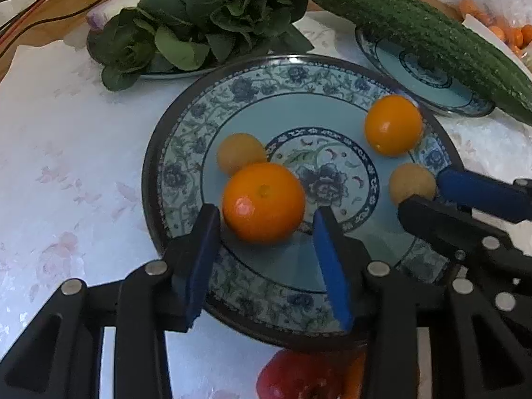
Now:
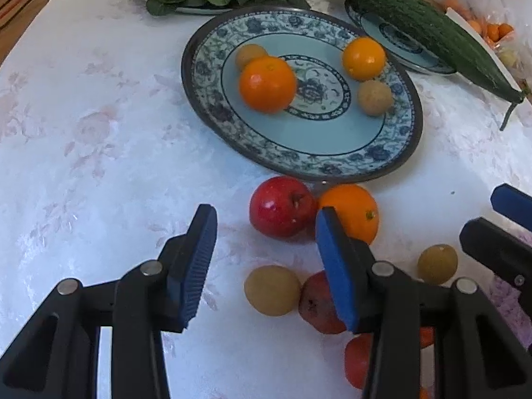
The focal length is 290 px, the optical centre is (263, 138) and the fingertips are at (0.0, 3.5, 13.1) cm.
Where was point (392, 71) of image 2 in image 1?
[428, 133]
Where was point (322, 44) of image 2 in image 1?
[335, 102]
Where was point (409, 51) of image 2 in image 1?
[439, 87]
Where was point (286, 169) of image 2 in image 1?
[296, 336]
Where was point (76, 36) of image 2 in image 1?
[31, 123]
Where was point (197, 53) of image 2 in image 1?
[165, 153]
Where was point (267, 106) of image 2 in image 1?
[265, 238]
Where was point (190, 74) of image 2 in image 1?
[155, 192]
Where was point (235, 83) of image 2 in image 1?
[219, 199]
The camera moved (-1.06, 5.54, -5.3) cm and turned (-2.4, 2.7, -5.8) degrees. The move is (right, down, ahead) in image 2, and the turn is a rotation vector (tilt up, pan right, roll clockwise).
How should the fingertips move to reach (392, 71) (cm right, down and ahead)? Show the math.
In image 1: (428, 133)
Lens distortion: too large to triangulate
Depth by eye ≈ 22.1 cm
Right of the camera ≈ 10.8 cm
Down from the camera ≈ -5.6 cm
Offset = (right, down, depth) - fingertips = (10.8, -5.6, 22.1) - (0.0, 3.5, 13.1) = (10.8, -9.1, 9.0) cm
Is that point where the fingertips would close? no
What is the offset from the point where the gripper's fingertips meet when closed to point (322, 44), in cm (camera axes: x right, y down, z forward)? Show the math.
In image 1: (335, 102)
Lens distortion: too large to triangulate
Depth by eye ≈ 23.9 cm
Right of the camera ≈ 5.1 cm
Down from the camera ≈ -8.2 cm
Offset = (right, down, depth) - fingertips = (5.1, -8.2, 23.9) - (0.0, 3.5, 13.1) = (5.1, -11.7, 10.8) cm
Is that point where the fingertips would close? no
